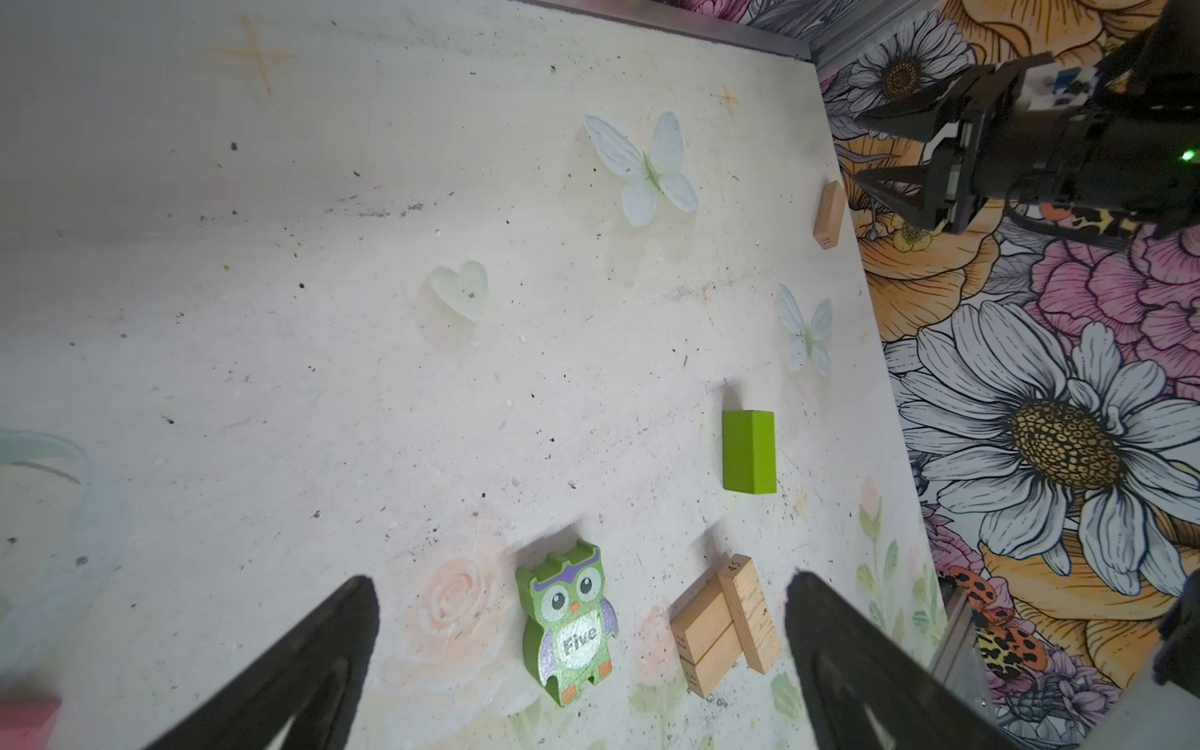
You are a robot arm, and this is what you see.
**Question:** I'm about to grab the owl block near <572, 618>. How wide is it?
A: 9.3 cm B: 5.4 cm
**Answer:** B

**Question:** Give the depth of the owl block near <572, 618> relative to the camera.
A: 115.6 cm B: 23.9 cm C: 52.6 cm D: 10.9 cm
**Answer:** B

